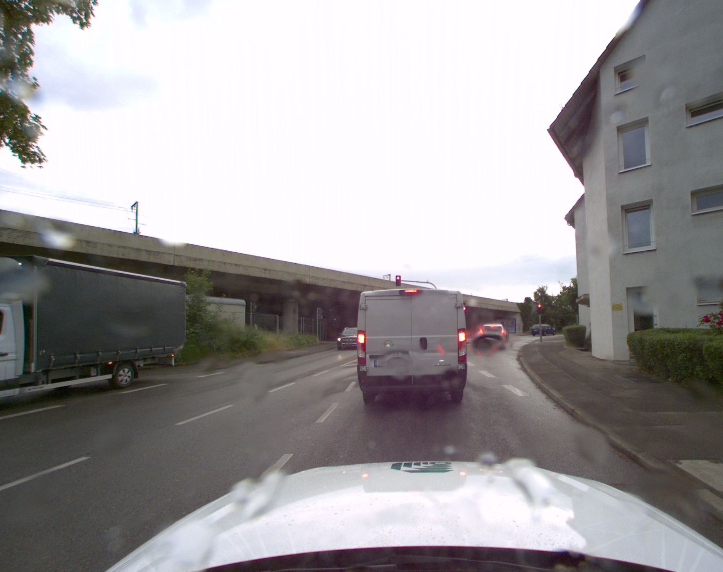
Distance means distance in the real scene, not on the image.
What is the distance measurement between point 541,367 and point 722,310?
512 cm

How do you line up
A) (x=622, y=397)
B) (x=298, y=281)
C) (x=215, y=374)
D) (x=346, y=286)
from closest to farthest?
1. (x=622, y=397)
2. (x=215, y=374)
3. (x=298, y=281)
4. (x=346, y=286)

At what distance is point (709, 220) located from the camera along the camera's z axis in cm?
970

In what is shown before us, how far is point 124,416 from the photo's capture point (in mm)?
7370

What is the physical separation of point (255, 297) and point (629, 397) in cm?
3706

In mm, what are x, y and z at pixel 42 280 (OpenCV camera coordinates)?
(-6862, -50, 9312)

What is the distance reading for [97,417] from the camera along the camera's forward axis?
24.1 ft

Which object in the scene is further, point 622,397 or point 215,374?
point 215,374

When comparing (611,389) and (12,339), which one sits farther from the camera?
(12,339)

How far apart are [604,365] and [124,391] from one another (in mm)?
13868

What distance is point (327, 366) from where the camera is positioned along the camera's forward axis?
14.7 m

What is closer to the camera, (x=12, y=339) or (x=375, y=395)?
(x=375, y=395)

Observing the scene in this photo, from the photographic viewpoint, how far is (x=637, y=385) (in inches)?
272

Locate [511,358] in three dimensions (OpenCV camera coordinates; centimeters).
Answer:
(661, 314, 1521)

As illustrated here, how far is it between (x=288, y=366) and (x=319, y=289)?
79.6ft

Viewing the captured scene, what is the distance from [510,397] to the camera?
7257 millimetres

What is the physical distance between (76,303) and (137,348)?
2245 mm

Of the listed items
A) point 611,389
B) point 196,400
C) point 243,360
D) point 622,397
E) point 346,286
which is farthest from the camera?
point 346,286

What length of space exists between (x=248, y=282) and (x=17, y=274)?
26531 millimetres

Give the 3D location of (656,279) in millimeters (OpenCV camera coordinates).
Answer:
(9301, -252, 10447)

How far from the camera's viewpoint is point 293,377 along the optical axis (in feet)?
39.6

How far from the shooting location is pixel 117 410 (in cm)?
793

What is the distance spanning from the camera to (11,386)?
340 inches
